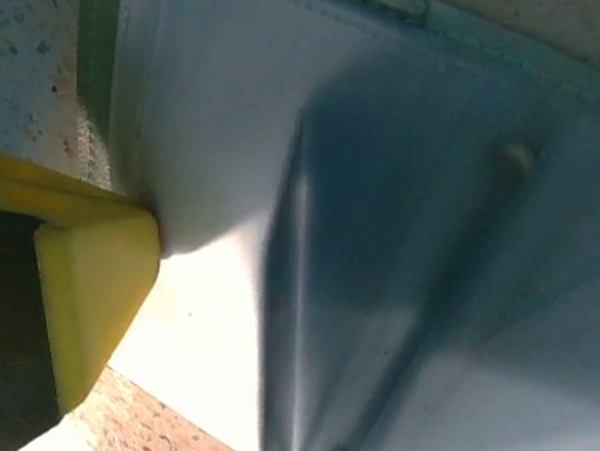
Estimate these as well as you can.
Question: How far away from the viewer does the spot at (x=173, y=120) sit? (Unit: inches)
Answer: 5.0 inches

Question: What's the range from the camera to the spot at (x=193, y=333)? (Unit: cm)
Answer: 14.3 centimetres

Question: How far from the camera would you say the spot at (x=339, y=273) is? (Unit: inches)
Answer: 4.8 inches

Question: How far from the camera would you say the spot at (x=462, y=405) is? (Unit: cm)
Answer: 12.0 centimetres

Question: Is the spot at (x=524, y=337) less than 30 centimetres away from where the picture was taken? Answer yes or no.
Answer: yes

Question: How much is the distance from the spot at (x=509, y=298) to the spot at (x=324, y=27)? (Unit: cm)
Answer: 5.4 centimetres

